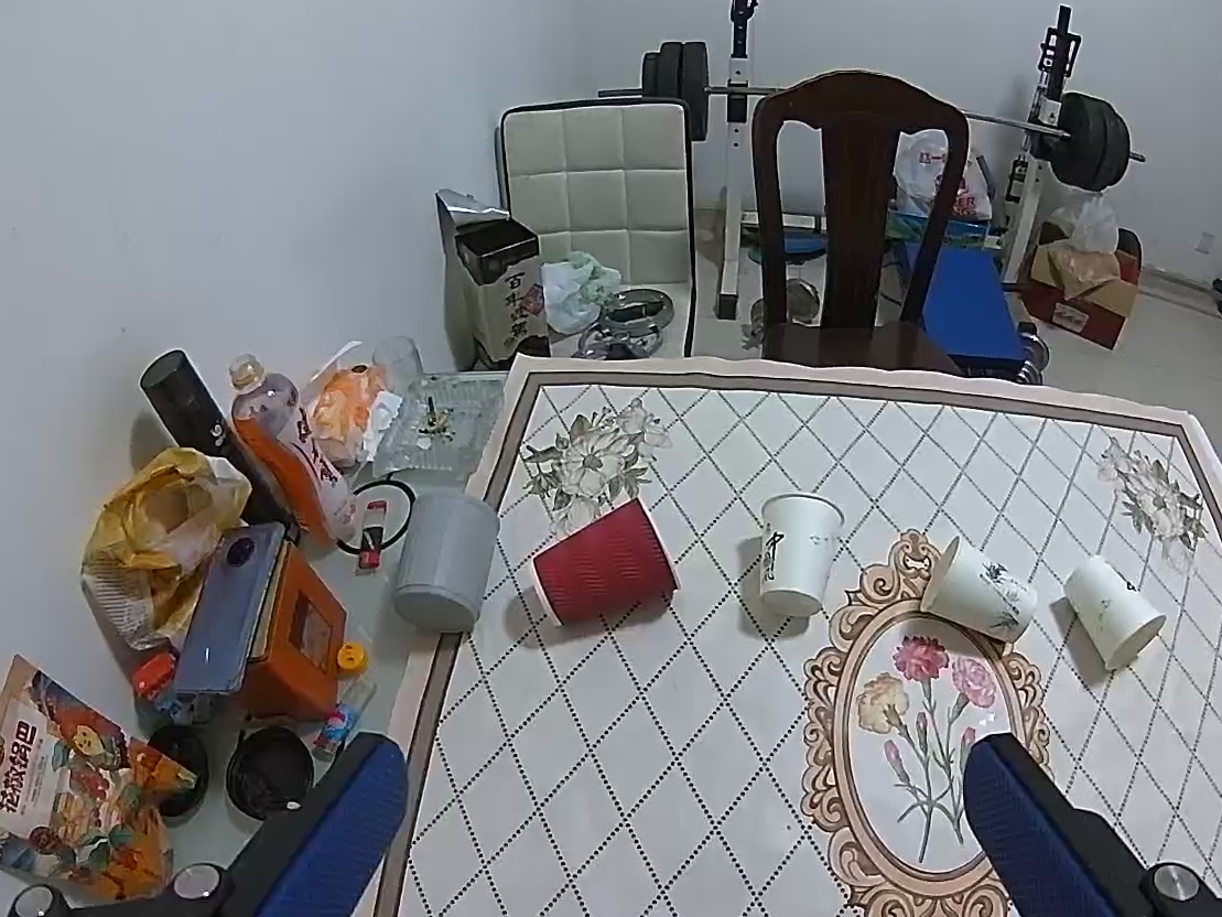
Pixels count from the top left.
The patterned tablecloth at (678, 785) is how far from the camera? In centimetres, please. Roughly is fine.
approximately 49 centimetres

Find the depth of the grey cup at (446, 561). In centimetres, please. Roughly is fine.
approximately 54 centimetres

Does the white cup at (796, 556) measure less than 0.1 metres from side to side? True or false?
true

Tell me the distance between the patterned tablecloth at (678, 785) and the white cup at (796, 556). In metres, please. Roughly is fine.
approximately 0.20 metres

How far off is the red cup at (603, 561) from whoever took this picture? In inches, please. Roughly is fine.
approximately 21 inches

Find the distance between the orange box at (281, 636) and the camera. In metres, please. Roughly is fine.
approximately 0.46 metres

